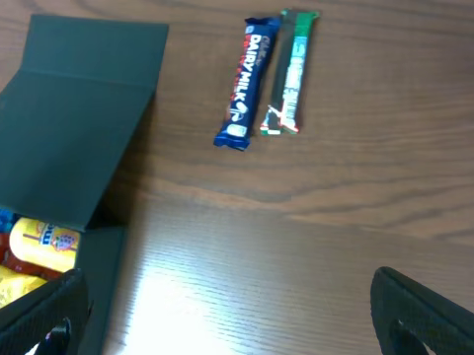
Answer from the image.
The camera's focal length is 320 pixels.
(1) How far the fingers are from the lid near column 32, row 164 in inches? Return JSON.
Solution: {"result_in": 12.8}
